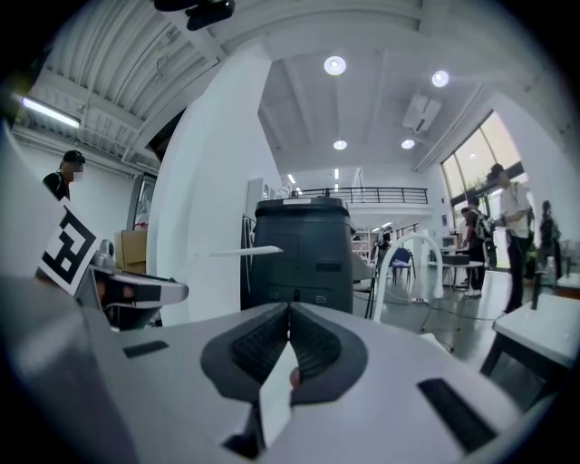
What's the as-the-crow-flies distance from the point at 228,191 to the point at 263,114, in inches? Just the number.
211.9
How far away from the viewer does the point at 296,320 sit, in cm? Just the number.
9.4
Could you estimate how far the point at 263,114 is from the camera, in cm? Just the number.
390.1
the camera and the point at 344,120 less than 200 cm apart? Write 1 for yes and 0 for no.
0
